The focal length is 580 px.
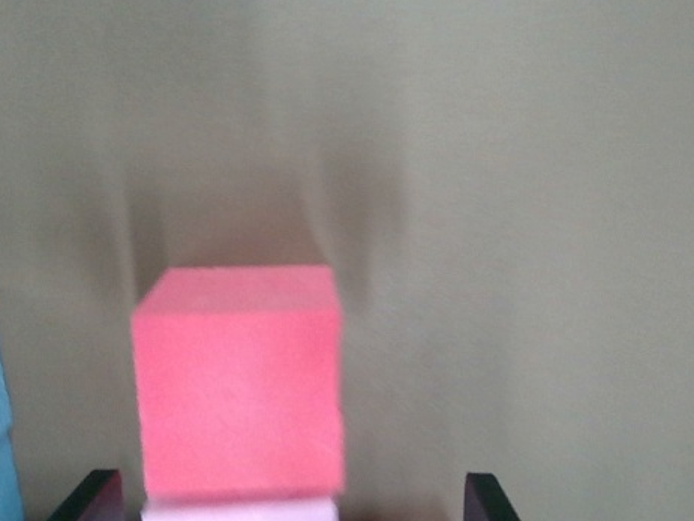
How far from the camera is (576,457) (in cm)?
25.0

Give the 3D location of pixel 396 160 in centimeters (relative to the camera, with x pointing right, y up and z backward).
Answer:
(1.8, 3.7, -21.7)

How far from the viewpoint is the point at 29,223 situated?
210 millimetres

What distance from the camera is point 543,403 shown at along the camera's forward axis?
24.3cm

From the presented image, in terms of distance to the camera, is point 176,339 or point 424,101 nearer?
point 176,339

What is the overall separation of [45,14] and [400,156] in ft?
0.433

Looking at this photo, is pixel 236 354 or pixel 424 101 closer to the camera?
pixel 236 354

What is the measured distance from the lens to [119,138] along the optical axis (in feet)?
0.679

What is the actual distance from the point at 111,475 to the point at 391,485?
0.136 metres

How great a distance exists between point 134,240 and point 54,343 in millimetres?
53

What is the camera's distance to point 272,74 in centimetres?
20.7

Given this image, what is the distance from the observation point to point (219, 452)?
6.29 inches

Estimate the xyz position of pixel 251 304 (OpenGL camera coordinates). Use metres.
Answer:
(-0.027, -0.012, -0.163)

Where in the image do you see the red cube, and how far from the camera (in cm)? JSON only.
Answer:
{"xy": [239, 387], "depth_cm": 15.6}

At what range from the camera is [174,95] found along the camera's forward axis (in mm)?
206

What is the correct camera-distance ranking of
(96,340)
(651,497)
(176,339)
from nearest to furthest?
(176,339) → (96,340) → (651,497)

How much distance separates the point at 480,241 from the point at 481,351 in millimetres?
45

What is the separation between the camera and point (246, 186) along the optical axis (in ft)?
0.704
